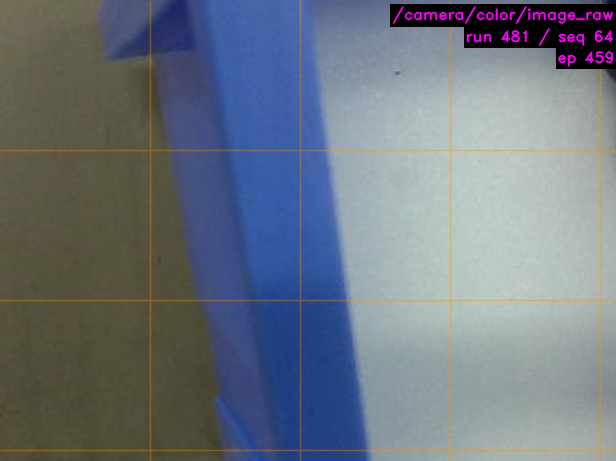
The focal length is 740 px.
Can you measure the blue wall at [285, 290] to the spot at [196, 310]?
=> Approx. 16.6 centimeters.
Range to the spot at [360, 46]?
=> Approx. 23.2 centimeters.
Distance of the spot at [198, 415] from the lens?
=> Approx. 25.7 centimeters.
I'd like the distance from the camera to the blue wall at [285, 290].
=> Approx. 9.1 centimeters.
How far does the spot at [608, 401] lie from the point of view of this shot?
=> Approx. 27.0 centimeters.
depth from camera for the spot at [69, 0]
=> Approx. 22.8 centimeters.
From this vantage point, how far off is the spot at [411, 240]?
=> Approx. 24.4 centimeters.
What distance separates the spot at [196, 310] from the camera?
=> Approx. 25.2 centimeters.
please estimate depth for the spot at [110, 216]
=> Approx. 24.1 centimeters.
